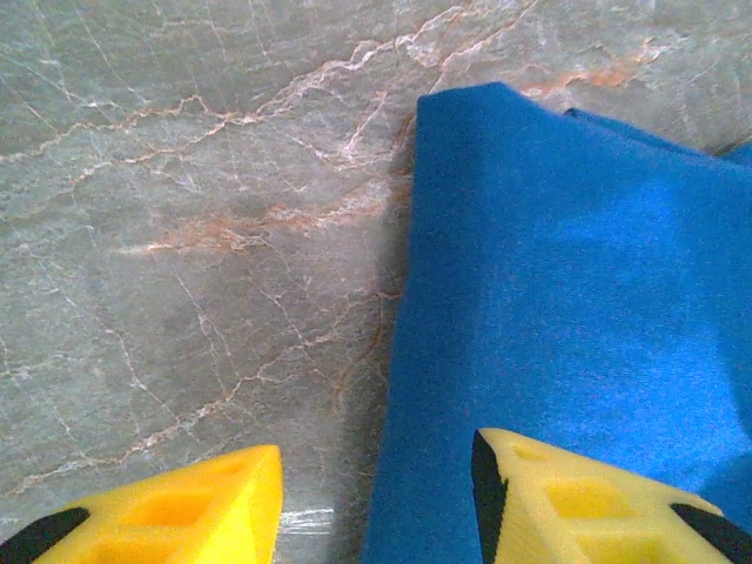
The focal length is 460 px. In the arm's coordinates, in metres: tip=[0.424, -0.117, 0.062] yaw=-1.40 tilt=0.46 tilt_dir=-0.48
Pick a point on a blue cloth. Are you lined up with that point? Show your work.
Blue cloth: at (576, 306)
Going straight down, the gripper lands at: (332, 384)
Gap right in the image: about 0.075 m
Gap up in the image: about 0.022 m
Image right, in the arm's axes = (cos(yaw), sin(yaw)) = (cos(-1.40), sin(-1.40)) = (0.170, -0.985)
Image up, in the arm's axes = (-sin(yaw), cos(yaw)) = (0.985, 0.170)
Move = gap right * image right + gap up * image up = 0.075 * (0.170, -0.985) + 0.022 * (0.985, 0.170) = (0.034, -0.070) m
Goal = tip + move = (0.424, -0.117) + (0.034, -0.070) = (0.458, -0.187) m
Length of the move = sqrt(0.034^2 + (-0.070)^2) = 0.078 m
Lined up (within 0.02 m)? 0.078 >= 0.02, so no
